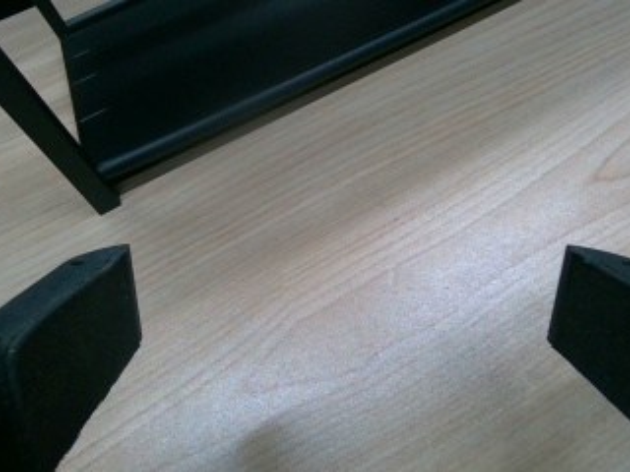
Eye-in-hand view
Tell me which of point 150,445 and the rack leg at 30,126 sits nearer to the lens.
point 150,445
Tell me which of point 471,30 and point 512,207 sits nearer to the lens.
point 512,207
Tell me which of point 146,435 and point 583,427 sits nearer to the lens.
point 583,427
